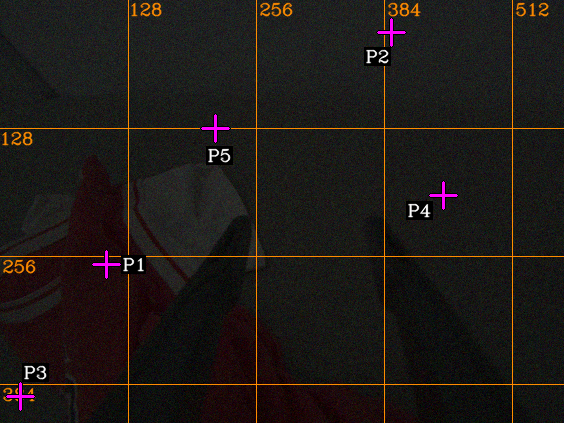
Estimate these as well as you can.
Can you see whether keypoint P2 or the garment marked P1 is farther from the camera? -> Keypoint P2.
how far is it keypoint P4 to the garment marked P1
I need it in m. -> It comes to 0.260 metres.
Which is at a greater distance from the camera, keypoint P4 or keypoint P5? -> I'd go with keypoint P5.
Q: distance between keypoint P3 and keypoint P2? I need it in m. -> They're about 0.575 metres apart.
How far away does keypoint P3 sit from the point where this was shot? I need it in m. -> Around 0.209 metres.
